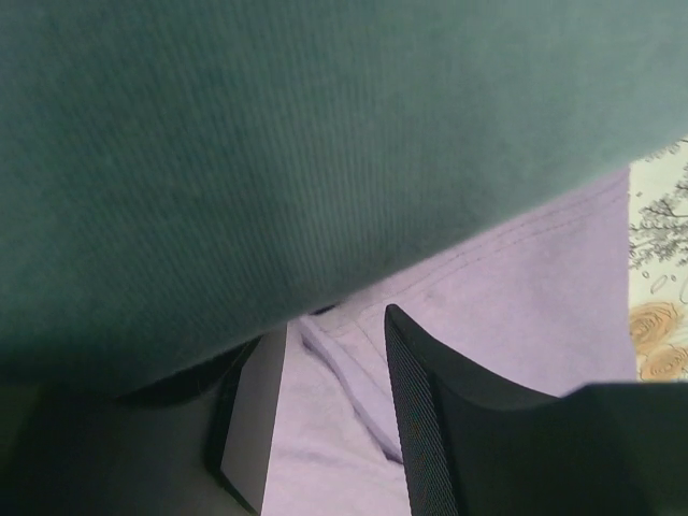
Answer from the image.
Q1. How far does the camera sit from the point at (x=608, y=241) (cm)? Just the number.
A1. 16.7

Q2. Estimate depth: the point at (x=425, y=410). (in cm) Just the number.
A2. 7.3

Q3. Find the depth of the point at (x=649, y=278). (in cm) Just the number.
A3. 18.7

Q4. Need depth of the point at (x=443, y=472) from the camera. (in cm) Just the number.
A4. 6.2

